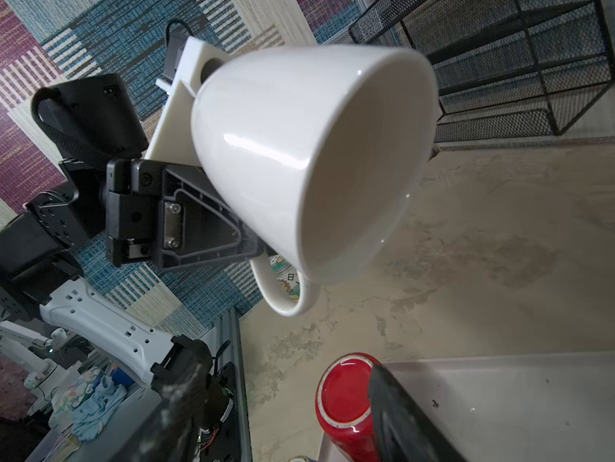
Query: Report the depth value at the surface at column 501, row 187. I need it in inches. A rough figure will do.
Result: I'd estimate 20 in.
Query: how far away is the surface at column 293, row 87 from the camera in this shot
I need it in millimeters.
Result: I'd say 84 mm.
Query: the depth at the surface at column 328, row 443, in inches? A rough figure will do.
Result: I'd say 13 in.
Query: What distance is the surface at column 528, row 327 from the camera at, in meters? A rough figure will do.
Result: The depth is 0.32 m.
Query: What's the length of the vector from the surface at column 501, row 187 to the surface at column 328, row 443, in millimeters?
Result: That's roughly 491 mm.
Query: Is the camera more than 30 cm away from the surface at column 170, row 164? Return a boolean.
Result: False
